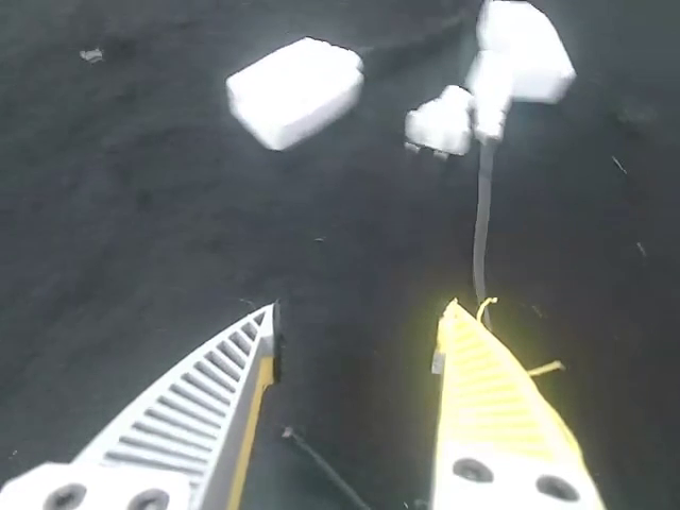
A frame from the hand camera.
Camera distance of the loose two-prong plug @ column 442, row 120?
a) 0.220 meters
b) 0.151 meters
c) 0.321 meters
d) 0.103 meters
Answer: a
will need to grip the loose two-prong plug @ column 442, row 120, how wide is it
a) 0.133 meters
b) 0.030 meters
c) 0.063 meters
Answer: b
